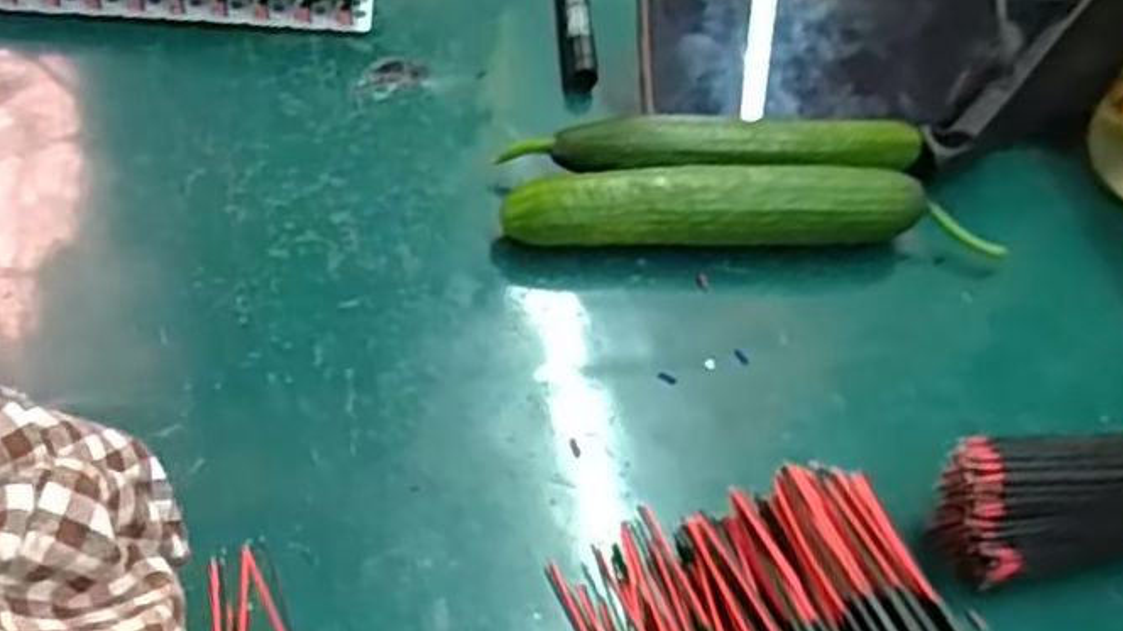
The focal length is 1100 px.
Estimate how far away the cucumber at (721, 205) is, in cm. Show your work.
Edge pixels: (505, 240), (1005, 246)
Real size ≈ 20.5 cm
Size in pixels = sqrt((1005 - 505)^2 + (246 - 240)^2) = 500 px
Depth = focal length * real size / size in pixels = 1100 * 20.5 / 500 = 45.1 cm
